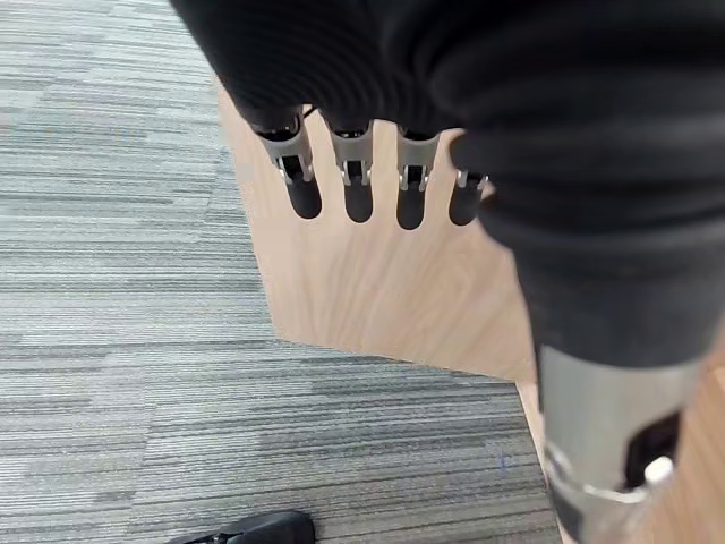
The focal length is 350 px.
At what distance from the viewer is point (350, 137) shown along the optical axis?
0.138 m

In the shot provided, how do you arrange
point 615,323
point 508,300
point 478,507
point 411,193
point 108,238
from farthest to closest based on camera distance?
1. point 108,238
2. point 478,507
3. point 508,300
4. point 411,193
5. point 615,323

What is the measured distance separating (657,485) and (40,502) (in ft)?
2.119

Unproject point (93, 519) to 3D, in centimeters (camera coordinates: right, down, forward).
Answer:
(-34.8, 28.5, 44.5)

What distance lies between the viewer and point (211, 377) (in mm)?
559

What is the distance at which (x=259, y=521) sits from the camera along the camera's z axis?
0.455m

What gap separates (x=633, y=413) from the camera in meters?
0.080

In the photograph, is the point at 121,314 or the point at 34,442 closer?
the point at 34,442

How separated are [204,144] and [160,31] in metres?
0.641

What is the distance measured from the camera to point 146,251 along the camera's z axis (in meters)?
0.678

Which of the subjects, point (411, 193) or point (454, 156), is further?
point (411, 193)

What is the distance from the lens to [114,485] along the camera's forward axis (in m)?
0.467

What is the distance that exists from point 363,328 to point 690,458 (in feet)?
1.318

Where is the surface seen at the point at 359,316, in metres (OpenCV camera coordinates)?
(-0.014, 0.032, 0.470)

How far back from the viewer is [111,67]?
1005 mm

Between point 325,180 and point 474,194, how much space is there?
163 millimetres

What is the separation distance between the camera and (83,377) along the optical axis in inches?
21.09

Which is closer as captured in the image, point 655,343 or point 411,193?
point 655,343

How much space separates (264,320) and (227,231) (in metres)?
0.226

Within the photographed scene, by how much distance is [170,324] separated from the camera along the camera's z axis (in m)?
0.601

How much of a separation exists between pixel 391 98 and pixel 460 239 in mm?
261

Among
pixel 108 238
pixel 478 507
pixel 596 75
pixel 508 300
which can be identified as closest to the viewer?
pixel 596 75

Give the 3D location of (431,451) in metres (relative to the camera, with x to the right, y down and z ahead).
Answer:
(0.092, 0.242, 0.540)
